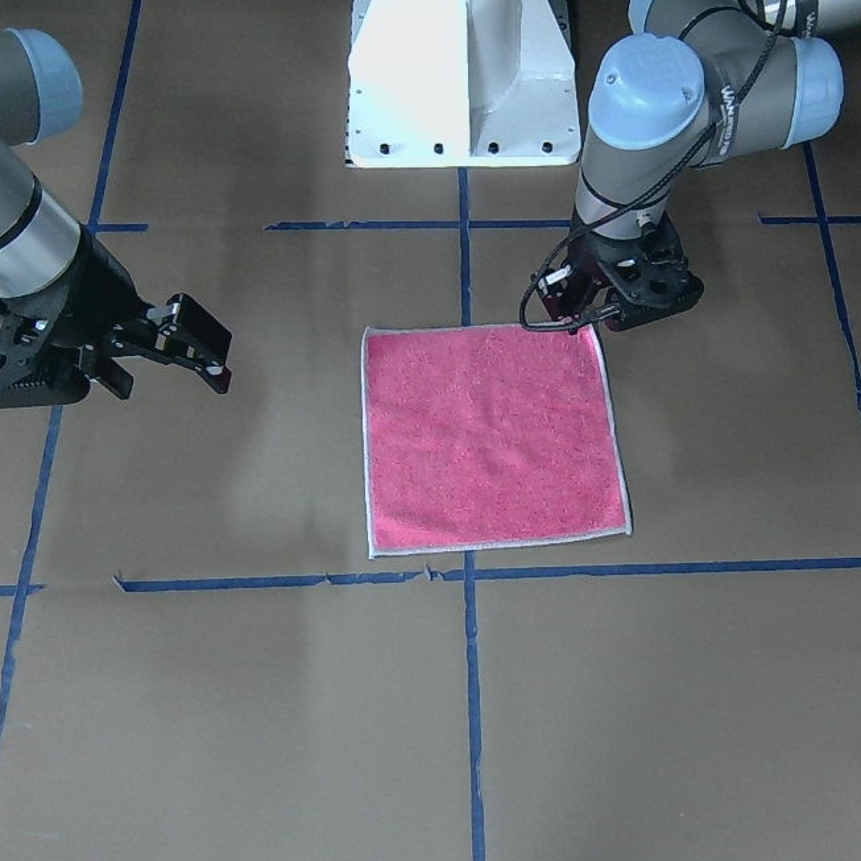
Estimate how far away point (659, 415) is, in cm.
91.3
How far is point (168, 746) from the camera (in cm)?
76.1
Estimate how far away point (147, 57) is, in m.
1.07
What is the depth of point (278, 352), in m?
0.92
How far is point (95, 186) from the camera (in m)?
1.00
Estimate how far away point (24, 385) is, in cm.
57.6
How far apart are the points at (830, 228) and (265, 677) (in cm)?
75.4
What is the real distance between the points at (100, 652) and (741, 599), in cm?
57.0
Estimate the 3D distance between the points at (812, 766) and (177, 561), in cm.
58.9
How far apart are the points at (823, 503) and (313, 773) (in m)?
0.53
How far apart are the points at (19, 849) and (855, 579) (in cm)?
74.8
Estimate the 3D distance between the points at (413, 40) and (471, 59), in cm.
8.5
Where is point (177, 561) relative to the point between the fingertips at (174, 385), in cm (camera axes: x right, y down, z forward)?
-2.5, 15.3, 6.9
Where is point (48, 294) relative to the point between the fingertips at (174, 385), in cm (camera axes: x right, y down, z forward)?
-1.6, -4.4, -16.8
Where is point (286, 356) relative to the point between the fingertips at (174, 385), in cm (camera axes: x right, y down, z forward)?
4.8, -4.4, 16.6
